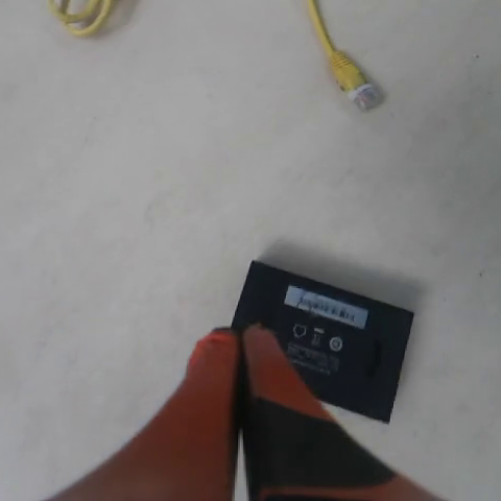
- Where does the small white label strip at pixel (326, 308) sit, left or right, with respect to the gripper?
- Right
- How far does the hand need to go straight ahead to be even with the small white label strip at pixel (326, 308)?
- 0.121 metres
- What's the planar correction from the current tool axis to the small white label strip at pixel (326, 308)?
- Right by 0.042 metres, then down by 0.053 metres
